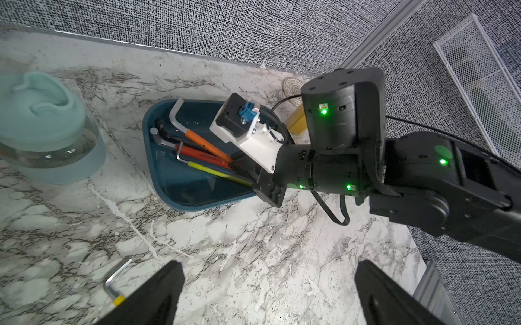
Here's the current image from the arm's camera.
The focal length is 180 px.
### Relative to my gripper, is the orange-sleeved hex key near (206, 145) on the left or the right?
Left for the orange-sleeved hex key near (206, 145).

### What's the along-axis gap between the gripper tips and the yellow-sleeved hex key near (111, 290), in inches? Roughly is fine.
About 3in.

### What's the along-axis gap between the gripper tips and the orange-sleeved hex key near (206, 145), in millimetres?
183mm.

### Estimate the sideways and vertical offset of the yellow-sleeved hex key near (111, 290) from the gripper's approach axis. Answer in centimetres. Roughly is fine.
It's 18cm to the left and 13cm down.

